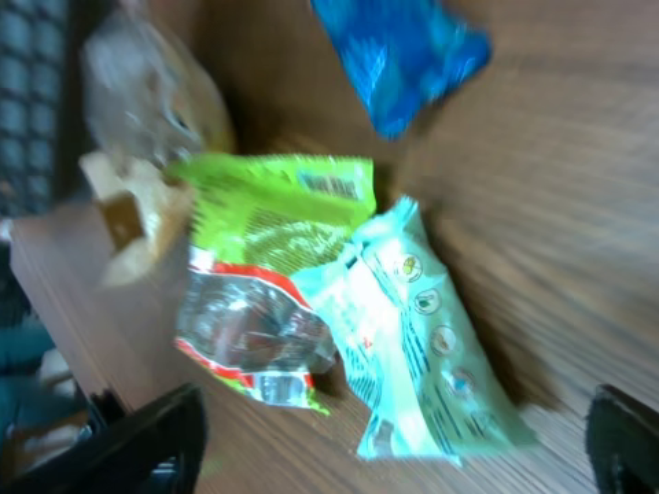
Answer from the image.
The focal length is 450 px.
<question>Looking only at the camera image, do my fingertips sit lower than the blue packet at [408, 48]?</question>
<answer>yes</answer>
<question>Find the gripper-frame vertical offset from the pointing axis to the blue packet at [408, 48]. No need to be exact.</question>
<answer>up 7 centimetres</answer>
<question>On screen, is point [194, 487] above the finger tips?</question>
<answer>no</answer>
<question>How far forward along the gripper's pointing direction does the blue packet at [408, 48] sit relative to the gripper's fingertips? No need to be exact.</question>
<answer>~14 centimetres</answer>
